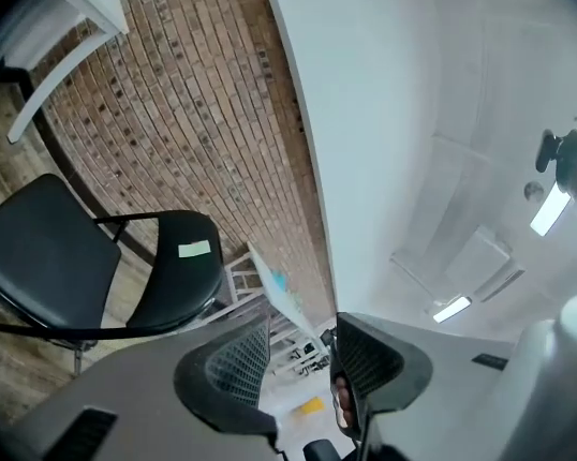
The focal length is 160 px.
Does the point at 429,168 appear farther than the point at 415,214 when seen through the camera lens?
No

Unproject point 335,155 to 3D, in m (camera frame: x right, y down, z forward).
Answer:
(0.307, -0.505, 1.011)

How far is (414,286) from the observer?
2.422m

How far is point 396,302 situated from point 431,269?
1.435 m

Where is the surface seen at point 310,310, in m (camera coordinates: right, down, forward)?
(0.383, 1.452, 2.738)

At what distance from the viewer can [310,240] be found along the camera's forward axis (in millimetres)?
1621

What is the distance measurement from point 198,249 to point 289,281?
1.621m

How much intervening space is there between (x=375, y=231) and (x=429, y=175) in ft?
3.462

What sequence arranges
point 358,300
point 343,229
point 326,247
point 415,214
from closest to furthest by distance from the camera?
point 343,229, point 326,247, point 415,214, point 358,300

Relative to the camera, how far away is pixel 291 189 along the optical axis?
3.915ft

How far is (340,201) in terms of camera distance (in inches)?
50.36

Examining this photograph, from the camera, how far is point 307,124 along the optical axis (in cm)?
85.9

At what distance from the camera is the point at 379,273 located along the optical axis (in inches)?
115.59

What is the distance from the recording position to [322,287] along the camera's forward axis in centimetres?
239.2

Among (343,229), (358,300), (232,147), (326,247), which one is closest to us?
(232,147)

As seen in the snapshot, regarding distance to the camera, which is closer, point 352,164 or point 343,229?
point 352,164

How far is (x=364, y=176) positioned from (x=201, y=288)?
4.447ft

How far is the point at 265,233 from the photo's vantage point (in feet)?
4.334

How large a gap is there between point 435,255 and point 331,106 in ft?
8.865

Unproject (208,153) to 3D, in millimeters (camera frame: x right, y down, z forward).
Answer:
(-452, -429, 828)

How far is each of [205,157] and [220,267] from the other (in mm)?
752

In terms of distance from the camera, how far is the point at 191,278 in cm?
31.0

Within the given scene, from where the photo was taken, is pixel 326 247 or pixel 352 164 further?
pixel 326 247
